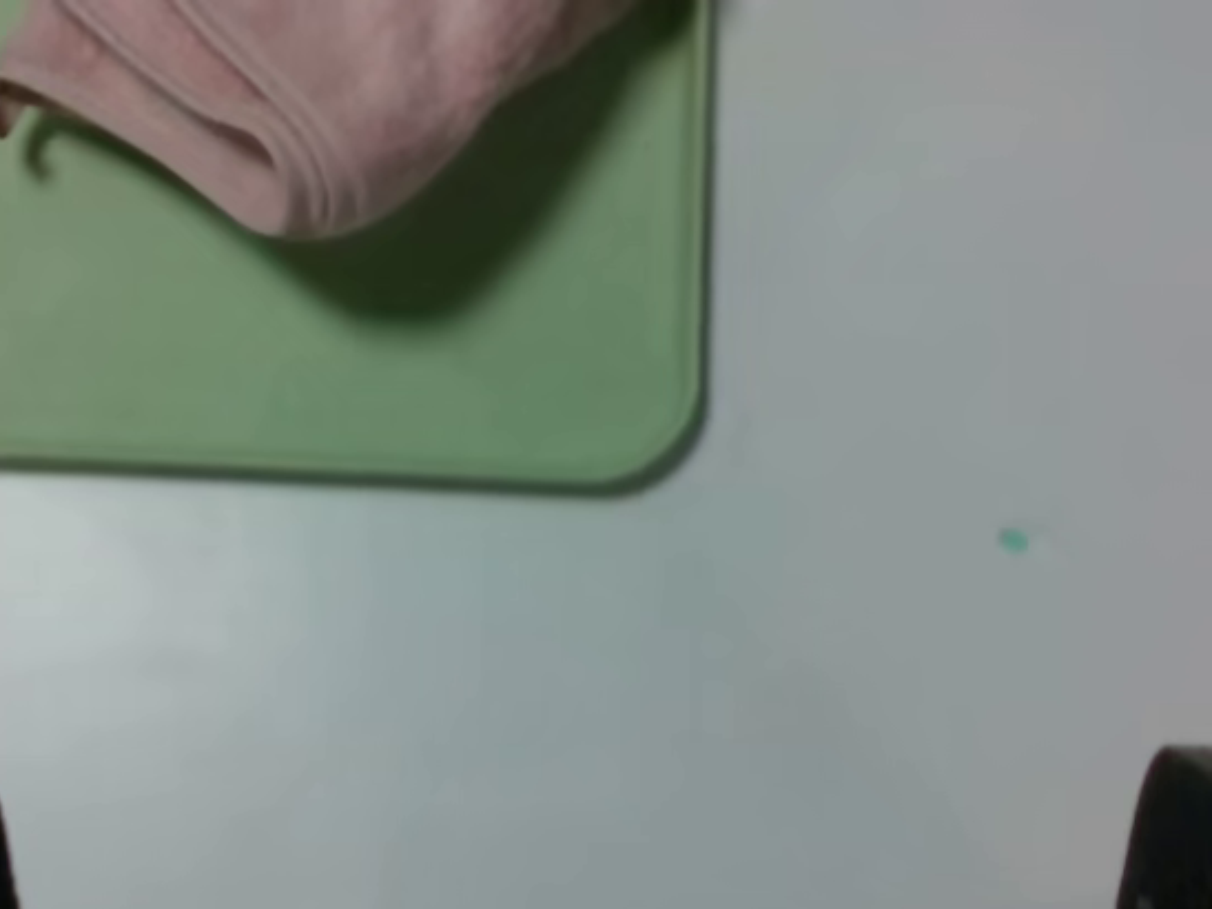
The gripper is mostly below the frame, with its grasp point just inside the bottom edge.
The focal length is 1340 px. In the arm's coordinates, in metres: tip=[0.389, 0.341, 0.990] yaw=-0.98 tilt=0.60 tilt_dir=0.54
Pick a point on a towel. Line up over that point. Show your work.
Towel: pixel (309, 116)
Where the gripper would land: (491, 823)
Offset right in the image ≈ -0.046 m
Offset up in the image ≈ 0.177 m
Image right, in the arm's axes = (cos(yaw), sin(yaw)) = (cos(-0.98), sin(-0.98)) = (0.557, -0.830)
Image up, in the arm's axes = (-sin(yaw), cos(yaw)) = (0.830, 0.557)
Move = offset right × image right + offset up × image up = -0.046 × (0.557, -0.830) + 0.177 × (0.830, 0.557) = (0.121, 0.137) m
Target = tip + move = (0.389, 0.341) + (0.121, 0.137) = (0.510, 0.478) m
Distance to move = √(0.121² + 0.137²) = 0.183 m
Lined up to begin with (within 0.02 m)? 0.183 ≥ 0.02, so no
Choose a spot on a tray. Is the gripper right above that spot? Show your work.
Tray: pixel (32, 300)
Where the gripper would land: (491, 823)
Offset right in the image ≈ -0.137 m
Offset up in the image ≈ 0.155 m
Image right, in the arm's axes = (cos(yaw), sin(yaw)) = (cos(-0.98), sin(-0.98)) = (0.557, -0.830)
Image up, in the arm's axes = (-sin(yaw), cos(yaw)) = (0.830, 0.557)
Move = offset right × image right + offset up × image up = -0.137 × (0.557, -0.830) + 0.155 × (0.830, 0.557) = (0.052, 0.200) m
Target = tip + move = (0.389, 0.341) + (0.052, 0.200) = (0.441, 0.541) m
Distance to move = √(0.052² + 0.200²) = 0.207 m
Lined up (within 0.02 m)? 0.207 ≥ 0.02, so no
